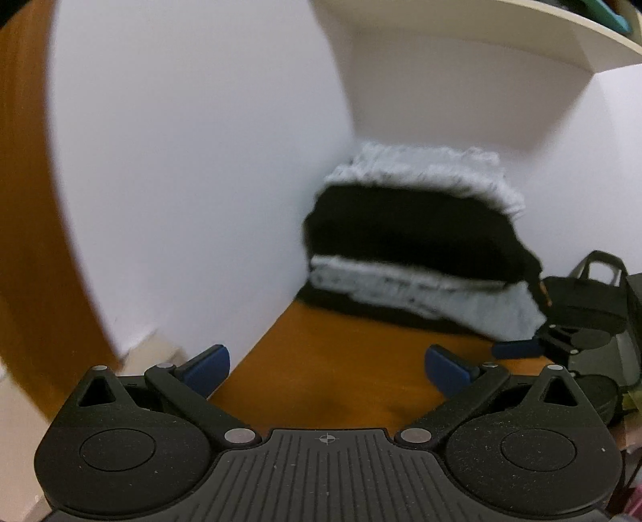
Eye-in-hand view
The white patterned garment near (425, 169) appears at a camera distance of 0.348 metres.
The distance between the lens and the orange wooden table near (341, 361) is 0.331 metres.
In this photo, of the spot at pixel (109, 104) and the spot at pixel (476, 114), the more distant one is the spot at pixel (476, 114).
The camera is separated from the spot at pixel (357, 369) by 0.319 metres.
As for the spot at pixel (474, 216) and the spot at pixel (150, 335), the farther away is the spot at pixel (474, 216).
